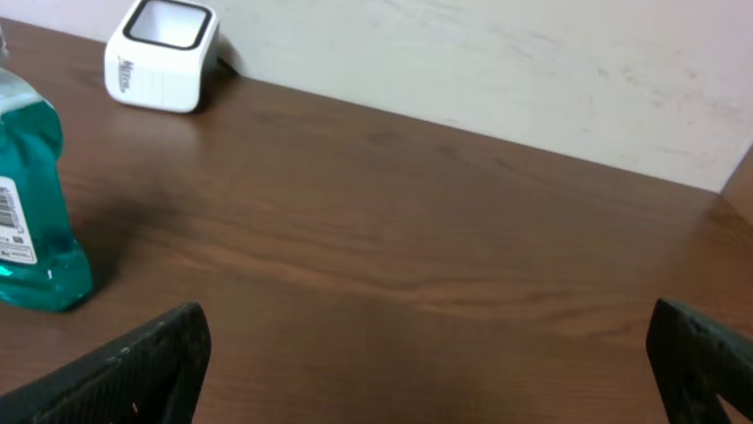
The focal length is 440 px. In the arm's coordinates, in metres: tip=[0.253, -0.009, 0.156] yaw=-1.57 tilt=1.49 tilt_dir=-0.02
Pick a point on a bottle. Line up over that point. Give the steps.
Bottle: at (43, 266)
Spot straight below the gripper: below the image
Error right in the image ≈ -0.175 m
Error up in the image ≈ 0.107 m
Image right, in the arm's axes = (cos(yaw), sin(yaw)) = (cos(-1.57), sin(-1.57)) = (0.001, -1.000)
Image up, in the arm's axes = (-sin(yaw), cos(yaw)) = (1.000, 0.001)
Move = error right × image right + error up × image up = -0.175 × (0.001, -1.000) + 0.107 × (1.000, 0.001) = (0.107, 0.175) m
Goal = tip + move = (0.253, -0.009) + (0.107, 0.175) = (0.360, 0.166) m
Length of the move = √(0.107² + 0.175²) = 0.205 m
Lined up to begin with (within 0.02 m)? 0.205 ≥ 0.02, so no
